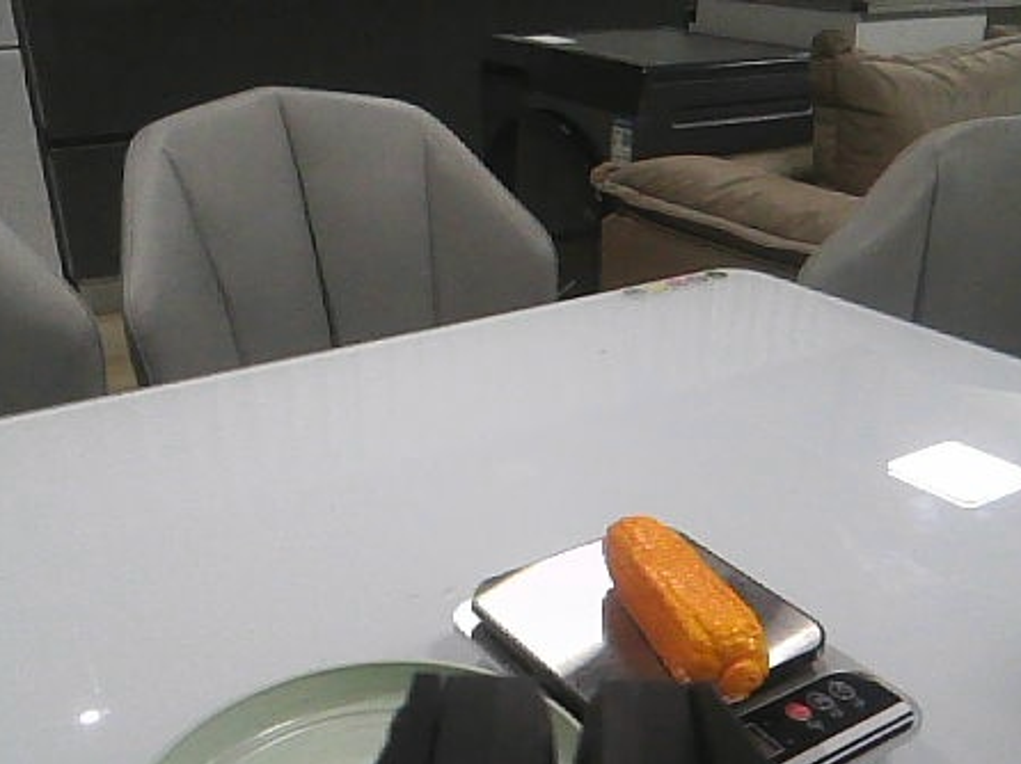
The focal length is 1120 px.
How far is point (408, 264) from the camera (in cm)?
128.4
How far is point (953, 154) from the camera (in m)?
1.183
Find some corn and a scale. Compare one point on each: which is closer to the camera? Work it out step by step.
Corn: at (706, 634), depth ≈ 48.5 cm
Scale: at (548, 618), depth ≈ 55.4 cm
Comparison: 48.5 < 55.4
Answer: corn
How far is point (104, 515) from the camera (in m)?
0.716
